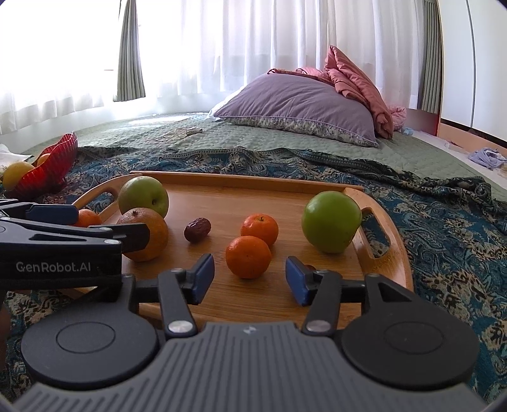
### If I poke the left side of the small orange citrus at (247,255), as seen in the image, does it move closer to the green apple at (331,218)? Return JSON.
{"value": "yes"}

### Scanning the image from left to right, is the small orange citrus at (247,255) passed before the green apple at (331,218)? Return JSON.
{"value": "yes"}

